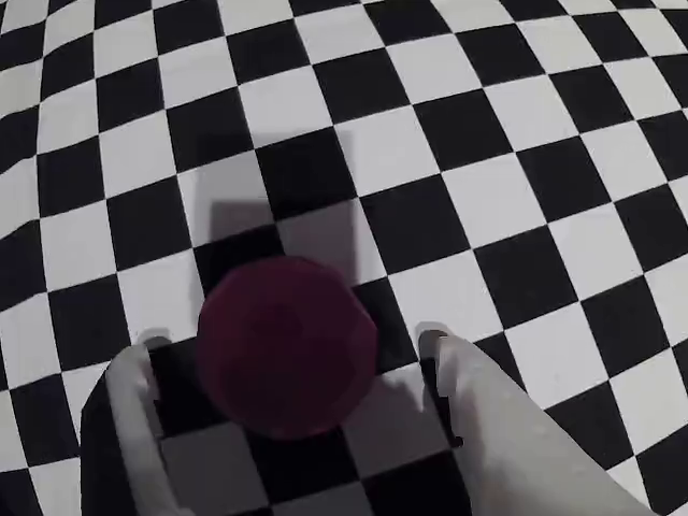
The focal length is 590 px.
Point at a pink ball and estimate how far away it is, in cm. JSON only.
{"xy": [288, 344], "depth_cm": 9.4}
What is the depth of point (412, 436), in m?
0.12
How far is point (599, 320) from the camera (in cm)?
13.1
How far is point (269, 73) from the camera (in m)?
0.15
